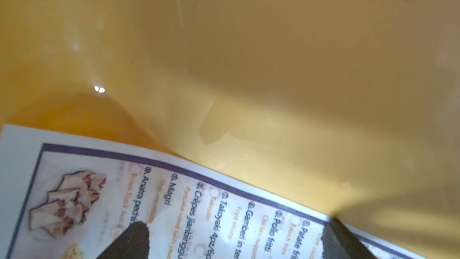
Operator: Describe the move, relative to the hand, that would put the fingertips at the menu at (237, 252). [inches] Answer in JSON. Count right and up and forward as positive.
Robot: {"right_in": 0.0, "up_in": -0.4, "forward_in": 0.0}
